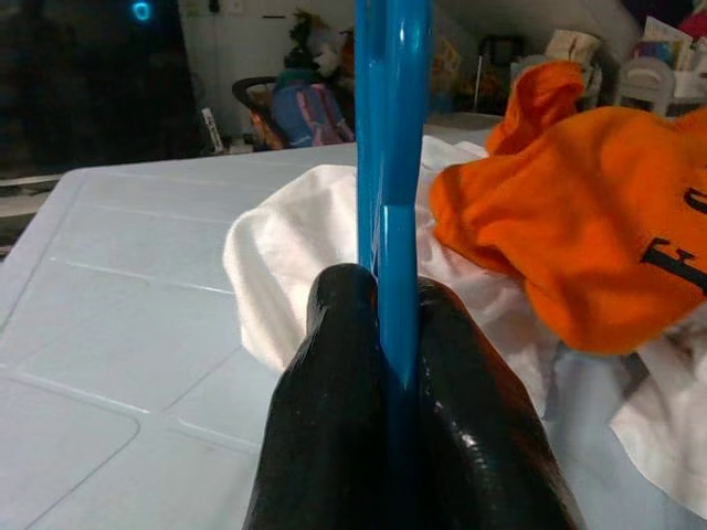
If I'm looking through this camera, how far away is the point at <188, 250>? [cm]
36.8 cm.
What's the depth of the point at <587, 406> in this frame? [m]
0.213 m.
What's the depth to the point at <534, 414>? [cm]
6.3 cm.
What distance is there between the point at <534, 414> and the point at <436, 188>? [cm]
18.3 cm.
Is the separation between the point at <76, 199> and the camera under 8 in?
No.
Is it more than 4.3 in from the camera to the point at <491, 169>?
Yes.
